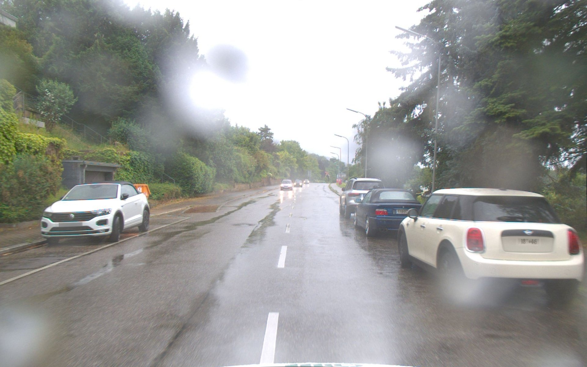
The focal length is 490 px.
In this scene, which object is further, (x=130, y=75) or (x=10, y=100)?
(x=130, y=75)

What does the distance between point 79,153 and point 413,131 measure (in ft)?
64.5

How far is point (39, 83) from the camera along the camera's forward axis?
3145 cm

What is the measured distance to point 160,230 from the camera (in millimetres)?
15425

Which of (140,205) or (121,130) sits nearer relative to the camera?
(140,205)

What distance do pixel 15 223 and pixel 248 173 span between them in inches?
2066

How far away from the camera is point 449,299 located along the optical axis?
6.26 m

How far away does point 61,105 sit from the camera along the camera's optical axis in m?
29.4

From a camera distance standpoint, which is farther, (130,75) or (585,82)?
(130,75)

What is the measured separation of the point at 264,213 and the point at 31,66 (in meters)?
19.6

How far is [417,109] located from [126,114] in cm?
1940

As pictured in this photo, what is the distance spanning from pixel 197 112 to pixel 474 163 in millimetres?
25343

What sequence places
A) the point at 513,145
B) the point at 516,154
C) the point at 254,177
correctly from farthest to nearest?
1. the point at 254,177
2. the point at 516,154
3. the point at 513,145

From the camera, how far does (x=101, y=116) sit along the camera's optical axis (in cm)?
3513

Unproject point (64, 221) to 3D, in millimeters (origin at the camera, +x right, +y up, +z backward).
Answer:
(-5595, -943, -11827)

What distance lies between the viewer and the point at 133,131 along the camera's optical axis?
1224 inches

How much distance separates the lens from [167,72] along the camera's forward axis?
3832cm

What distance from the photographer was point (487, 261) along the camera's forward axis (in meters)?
6.11

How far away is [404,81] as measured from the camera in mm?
30441

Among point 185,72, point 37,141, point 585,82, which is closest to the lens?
point 585,82

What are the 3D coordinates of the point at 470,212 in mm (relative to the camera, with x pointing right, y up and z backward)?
(2180, -385, -6265)

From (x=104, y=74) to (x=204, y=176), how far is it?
33.8ft

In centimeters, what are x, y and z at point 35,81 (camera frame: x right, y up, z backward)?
(-1709, 613, -3217)
